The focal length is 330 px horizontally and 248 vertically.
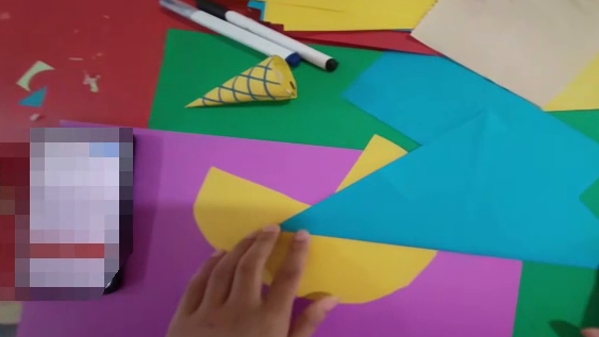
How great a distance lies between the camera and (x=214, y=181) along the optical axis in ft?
0.972

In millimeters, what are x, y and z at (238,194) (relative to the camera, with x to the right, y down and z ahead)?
(-44, 28, 289)

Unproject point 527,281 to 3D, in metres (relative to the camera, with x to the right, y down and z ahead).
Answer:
(0.167, 0.114, 0.209)

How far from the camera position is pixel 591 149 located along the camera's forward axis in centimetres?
20.0

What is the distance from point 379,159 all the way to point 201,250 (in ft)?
0.557

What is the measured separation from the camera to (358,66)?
26.3cm

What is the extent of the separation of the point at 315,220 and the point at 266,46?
0.183 metres

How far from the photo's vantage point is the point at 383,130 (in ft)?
0.832

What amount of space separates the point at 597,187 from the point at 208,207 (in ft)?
0.997

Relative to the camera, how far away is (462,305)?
22.2cm

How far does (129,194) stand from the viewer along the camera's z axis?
1.032ft

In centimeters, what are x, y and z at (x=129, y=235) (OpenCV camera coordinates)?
(-12.6, 7.2, 31.4)

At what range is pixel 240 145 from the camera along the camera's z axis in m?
0.294

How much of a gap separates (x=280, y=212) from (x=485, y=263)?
0.550 ft

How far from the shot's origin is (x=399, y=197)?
0.245 metres

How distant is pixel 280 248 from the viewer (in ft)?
0.859
